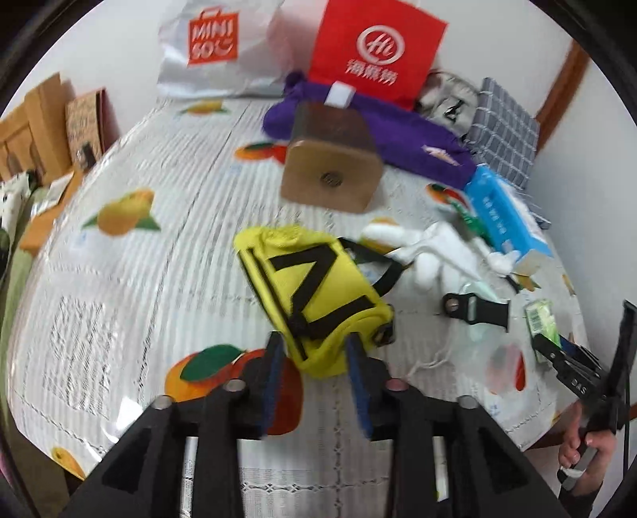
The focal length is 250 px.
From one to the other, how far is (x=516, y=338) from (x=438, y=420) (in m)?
0.229

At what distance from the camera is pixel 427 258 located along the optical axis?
0.171 metres

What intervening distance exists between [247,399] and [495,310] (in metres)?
0.224

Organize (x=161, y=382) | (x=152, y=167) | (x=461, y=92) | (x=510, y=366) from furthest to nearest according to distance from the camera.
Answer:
1. (x=461, y=92)
2. (x=152, y=167)
3. (x=510, y=366)
4. (x=161, y=382)

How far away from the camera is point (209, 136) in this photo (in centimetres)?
25.1

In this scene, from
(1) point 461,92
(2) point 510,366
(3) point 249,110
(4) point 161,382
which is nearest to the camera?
(4) point 161,382

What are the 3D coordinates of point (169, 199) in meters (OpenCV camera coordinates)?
(-0.132, -0.071, 0.187)

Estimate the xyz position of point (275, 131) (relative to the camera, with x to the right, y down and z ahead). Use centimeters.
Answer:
(-4.7, -17.5, 25.5)

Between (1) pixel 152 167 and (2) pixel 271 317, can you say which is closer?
(2) pixel 271 317

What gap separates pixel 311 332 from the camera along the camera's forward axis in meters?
0.137

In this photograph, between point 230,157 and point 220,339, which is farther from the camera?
point 230,157

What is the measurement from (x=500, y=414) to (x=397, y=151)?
0.321 m

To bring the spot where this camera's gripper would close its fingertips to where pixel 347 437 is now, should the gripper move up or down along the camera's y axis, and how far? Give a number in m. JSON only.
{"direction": "down", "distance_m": 0.063}

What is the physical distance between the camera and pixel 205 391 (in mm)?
121

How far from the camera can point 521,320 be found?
21.3cm

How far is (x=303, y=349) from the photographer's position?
13.6 centimetres

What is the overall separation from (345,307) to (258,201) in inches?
4.88

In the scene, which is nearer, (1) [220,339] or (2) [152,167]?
(1) [220,339]

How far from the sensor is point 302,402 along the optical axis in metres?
0.132

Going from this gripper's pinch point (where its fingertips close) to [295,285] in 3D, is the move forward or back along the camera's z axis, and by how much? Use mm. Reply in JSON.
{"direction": "forward", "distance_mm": 21}

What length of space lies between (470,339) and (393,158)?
0.776ft

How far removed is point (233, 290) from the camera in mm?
158

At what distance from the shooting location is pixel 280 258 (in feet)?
0.525

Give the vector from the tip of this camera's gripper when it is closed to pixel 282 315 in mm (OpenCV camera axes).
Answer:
(-19, -12, 11)

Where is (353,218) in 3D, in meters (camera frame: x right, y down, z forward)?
(0.037, -0.054, 0.223)

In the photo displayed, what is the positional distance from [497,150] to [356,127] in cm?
43.4

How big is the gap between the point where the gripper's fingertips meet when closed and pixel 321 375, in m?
0.024
